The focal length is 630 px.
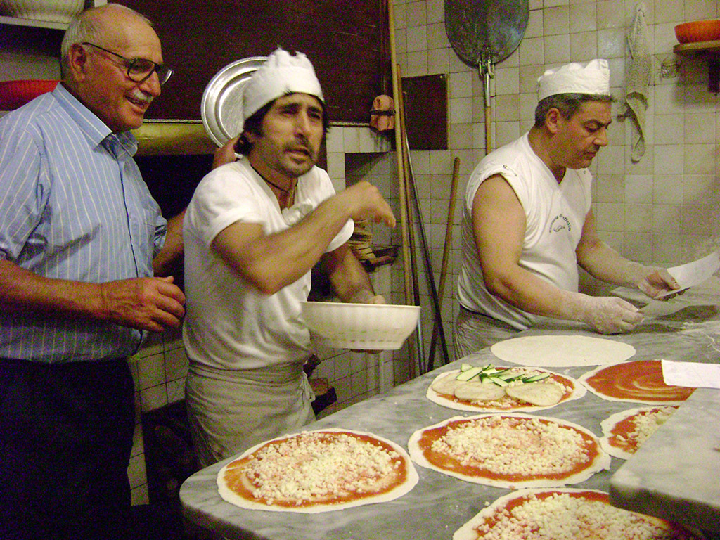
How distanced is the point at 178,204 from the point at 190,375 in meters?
1.35

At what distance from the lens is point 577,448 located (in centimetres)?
130

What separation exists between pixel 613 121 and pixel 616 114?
0.15ft

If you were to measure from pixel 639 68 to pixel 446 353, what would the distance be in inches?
80.7

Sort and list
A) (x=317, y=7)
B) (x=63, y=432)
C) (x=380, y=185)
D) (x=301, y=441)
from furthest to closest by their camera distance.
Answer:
(x=380, y=185) > (x=317, y=7) > (x=63, y=432) > (x=301, y=441)

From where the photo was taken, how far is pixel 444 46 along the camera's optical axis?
4.12 m

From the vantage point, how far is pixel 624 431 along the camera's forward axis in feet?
4.57

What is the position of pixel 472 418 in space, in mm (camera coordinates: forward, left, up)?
(1494, -268, -353)

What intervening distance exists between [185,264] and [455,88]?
108 inches

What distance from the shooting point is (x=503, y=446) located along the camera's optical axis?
1328 millimetres

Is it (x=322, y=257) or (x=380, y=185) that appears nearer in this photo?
(x=322, y=257)

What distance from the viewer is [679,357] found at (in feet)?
6.43

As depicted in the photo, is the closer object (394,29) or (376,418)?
(376,418)

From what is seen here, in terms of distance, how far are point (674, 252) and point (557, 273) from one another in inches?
49.6

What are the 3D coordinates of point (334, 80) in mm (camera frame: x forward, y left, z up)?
(3887, 158, 1170)

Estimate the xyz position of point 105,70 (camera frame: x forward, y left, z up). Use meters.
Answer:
(1.84, 0.74, 0.58)

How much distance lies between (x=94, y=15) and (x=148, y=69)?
208mm

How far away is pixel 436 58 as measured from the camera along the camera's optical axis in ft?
13.7

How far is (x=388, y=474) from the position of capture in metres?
1.24

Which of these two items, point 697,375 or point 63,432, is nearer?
point 697,375

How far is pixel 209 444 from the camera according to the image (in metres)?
1.88

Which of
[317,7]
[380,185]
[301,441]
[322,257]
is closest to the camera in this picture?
[301,441]

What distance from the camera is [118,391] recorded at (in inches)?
76.7
